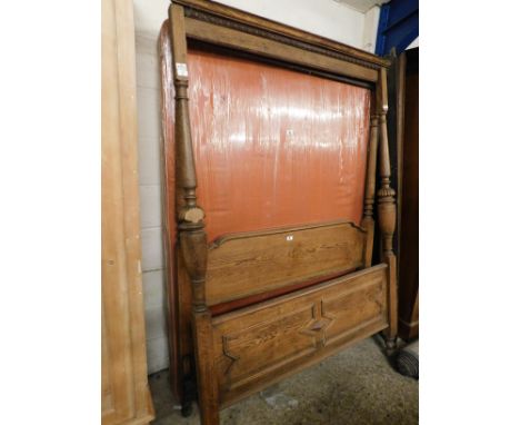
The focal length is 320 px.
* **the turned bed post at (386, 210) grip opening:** 0.1 m.
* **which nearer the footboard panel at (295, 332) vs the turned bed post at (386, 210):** The footboard panel.
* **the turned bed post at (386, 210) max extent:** 2.0 m.
